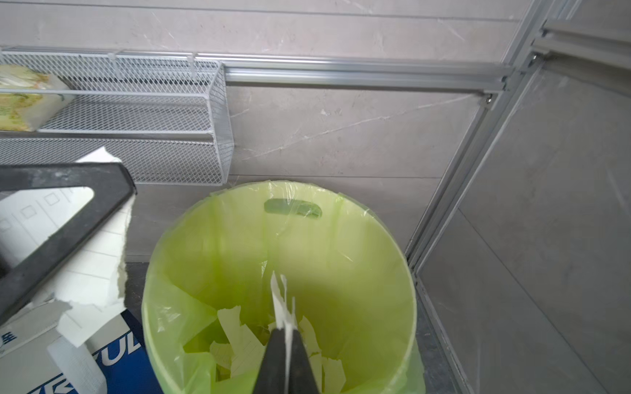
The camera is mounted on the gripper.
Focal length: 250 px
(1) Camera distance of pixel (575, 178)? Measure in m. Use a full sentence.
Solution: In camera coordinates, pixel (575, 178) has a depth of 0.359m.
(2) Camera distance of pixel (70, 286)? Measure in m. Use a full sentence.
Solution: In camera coordinates, pixel (70, 286) has a depth of 0.097m.
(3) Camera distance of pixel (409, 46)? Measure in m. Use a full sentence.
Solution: In camera coordinates, pixel (409, 46) has a depth of 0.378m.
